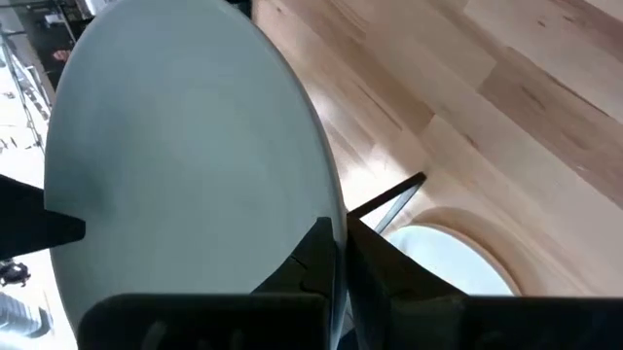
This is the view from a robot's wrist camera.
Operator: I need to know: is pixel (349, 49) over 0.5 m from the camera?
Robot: No.
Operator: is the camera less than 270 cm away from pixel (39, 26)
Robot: No.
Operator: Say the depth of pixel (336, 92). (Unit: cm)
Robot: ~43.5 cm.
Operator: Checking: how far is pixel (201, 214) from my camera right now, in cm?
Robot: ~16.5 cm.
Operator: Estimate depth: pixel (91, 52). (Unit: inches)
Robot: ~6.0 in.
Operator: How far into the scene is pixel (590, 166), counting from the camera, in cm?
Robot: ~22.8 cm.
